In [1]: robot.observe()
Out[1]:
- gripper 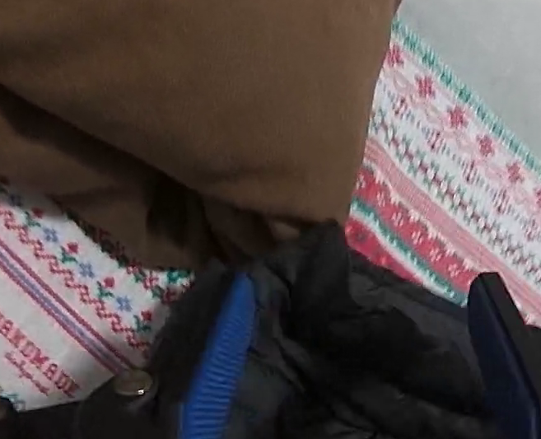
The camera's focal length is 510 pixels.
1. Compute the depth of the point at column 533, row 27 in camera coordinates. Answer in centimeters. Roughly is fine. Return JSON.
{"result_cm": 38}
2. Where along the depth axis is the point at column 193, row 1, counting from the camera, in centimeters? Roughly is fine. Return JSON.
{"result_cm": 14}
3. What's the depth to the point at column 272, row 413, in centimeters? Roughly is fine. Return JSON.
{"result_cm": 18}
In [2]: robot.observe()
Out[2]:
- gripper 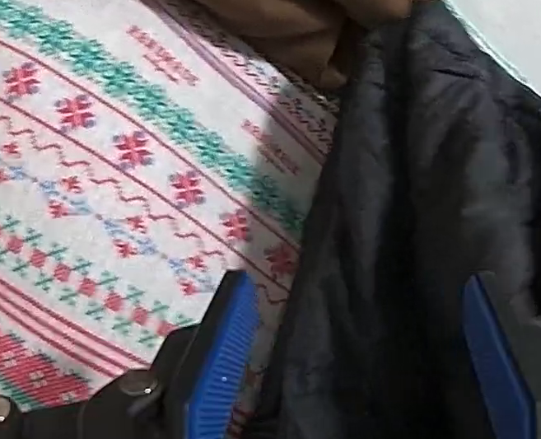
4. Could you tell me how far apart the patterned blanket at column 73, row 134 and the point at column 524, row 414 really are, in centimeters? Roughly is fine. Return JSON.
{"result_cm": 18}
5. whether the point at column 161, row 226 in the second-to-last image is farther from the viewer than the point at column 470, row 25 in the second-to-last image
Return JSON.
{"result": false}
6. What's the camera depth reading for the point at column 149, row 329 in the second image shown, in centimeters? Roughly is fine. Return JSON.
{"result_cm": 19}
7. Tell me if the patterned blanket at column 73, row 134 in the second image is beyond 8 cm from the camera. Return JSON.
{"result": true}
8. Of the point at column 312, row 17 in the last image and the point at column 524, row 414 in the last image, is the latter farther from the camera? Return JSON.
{"result": false}
